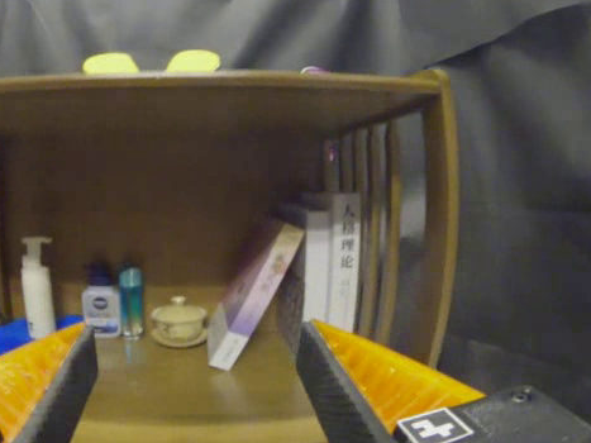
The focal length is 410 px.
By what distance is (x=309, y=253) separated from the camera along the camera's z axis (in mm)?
499

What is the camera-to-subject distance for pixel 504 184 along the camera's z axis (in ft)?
2.679

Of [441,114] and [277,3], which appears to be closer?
[441,114]

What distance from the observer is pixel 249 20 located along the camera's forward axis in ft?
3.148

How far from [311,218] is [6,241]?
1.581 ft

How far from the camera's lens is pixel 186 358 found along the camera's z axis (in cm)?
53.6

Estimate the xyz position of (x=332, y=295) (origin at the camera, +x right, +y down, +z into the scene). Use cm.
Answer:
(4.9, 10.6, 50.4)

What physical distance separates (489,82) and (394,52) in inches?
14.65

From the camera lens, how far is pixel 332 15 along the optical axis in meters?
1.038

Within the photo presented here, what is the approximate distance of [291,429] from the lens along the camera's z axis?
1.218 ft

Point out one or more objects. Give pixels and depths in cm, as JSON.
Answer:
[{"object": "table", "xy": [175, 401], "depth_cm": 41.4}]

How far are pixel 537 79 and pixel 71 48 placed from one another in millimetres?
1106

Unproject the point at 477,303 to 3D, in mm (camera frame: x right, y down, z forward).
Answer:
(444, 232, 884)

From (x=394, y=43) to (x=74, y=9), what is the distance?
92.1 cm

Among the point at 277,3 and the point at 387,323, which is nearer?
the point at 387,323

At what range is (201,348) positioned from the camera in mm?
574

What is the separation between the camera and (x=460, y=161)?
939mm

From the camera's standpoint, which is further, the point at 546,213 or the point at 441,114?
the point at 546,213
